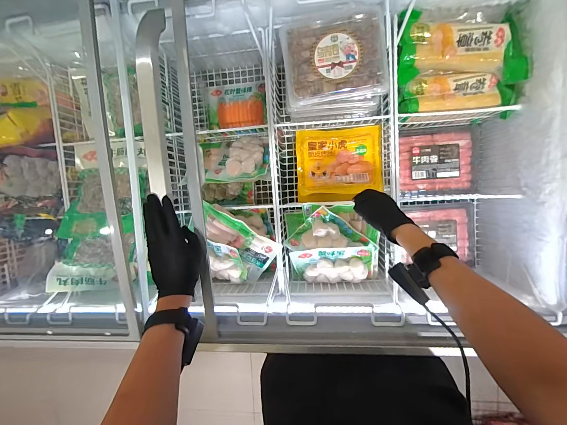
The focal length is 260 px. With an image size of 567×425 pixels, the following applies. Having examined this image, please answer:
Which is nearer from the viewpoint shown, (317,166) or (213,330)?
(213,330)

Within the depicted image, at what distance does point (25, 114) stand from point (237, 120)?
49.3cm

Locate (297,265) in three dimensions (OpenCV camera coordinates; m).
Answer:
(0.035, 0.132, 0.660)

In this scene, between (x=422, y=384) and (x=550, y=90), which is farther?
(x=550, y=90)

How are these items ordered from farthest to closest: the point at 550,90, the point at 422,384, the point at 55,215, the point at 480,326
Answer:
1. the point at 55,215
2. the point at 550,90
3. the point at 422,384
4. the point at 480,326

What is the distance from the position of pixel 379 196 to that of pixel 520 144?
0.348 m

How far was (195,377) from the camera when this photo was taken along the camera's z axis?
5.344ft

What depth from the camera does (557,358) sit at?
270 millimetres

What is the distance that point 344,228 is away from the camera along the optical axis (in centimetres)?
63.5

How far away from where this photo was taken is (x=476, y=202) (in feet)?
2.378

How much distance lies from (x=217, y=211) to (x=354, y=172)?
0.356 meters

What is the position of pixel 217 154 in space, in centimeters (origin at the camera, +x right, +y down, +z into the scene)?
(-18.8, -16.5, 75.1)

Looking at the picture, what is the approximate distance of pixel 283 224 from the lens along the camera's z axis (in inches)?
28.18

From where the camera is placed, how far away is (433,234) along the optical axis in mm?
704

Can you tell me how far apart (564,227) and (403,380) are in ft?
1.346

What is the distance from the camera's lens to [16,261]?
783 millimetres

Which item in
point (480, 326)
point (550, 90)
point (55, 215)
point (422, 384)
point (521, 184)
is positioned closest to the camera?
point (480, 326)

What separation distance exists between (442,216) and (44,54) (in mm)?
1074

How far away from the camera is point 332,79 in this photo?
0.559m

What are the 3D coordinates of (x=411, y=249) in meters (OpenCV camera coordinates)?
(0.203, 0.058, 0.419)

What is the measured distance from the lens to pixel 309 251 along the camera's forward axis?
642mm

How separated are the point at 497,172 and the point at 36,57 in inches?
44.98

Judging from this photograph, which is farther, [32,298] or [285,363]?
[32,298]
